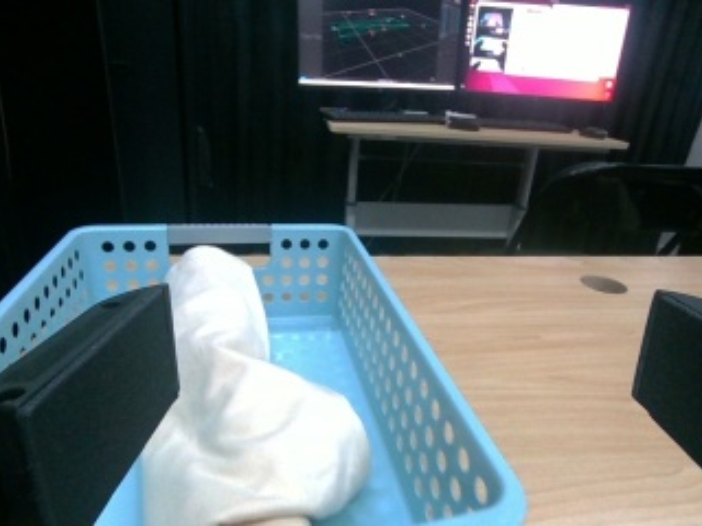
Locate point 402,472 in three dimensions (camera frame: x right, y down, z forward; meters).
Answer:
(0.027, 0.110, 0.248)

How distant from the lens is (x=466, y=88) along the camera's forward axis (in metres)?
1.81

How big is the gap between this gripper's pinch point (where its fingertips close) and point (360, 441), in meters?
0.14

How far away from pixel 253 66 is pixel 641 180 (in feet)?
5.08

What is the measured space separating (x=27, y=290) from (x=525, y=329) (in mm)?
374

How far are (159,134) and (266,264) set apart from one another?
115.1cm

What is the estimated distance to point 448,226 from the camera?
206.2 centimetres

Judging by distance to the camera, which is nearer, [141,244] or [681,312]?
[681,312]

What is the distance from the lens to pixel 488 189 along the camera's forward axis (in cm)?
217.8

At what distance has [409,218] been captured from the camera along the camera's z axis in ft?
6.62

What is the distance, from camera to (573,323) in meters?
0.44

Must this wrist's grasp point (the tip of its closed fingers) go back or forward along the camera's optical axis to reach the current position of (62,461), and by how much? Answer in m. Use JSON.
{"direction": "back", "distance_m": 0.054}

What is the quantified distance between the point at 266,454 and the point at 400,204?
5.952 ft

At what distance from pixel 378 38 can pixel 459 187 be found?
2.508 ft

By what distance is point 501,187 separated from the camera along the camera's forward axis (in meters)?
2.18

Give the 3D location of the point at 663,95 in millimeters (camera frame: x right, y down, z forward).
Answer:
(1465, -787, 2194)

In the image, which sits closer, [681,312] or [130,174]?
[681,312]

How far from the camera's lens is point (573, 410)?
322mm

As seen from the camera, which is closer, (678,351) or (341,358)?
(678,351)

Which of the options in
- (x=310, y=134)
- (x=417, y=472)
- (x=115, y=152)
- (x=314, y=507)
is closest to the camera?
(x=314, y=507)

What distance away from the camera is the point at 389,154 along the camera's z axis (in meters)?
2.07

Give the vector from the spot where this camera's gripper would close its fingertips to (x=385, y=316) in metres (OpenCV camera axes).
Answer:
(0.009, 0.026, 0.174)

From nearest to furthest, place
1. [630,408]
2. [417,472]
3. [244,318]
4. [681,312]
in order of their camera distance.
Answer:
[681,312], [417,472], [244,318], [630,408]

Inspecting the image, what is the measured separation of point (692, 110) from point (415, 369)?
2.69 m

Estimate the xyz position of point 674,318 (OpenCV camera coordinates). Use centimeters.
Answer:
(5.6, 1.0, 8.1)

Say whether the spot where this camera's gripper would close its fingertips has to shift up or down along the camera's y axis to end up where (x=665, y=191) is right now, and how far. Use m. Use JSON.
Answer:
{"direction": "up", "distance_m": 0.159}

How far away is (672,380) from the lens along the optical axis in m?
0.08
